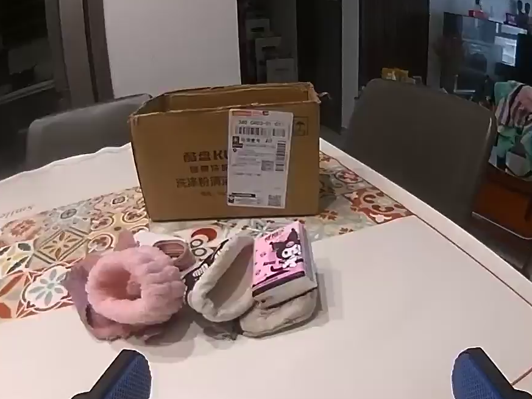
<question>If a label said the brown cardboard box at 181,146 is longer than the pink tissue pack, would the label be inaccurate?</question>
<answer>no</answer>
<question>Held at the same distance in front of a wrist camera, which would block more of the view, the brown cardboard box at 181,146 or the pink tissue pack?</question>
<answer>the brown cardboard box</answer>
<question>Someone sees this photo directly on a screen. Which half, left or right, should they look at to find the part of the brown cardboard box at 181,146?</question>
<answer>left</answer>
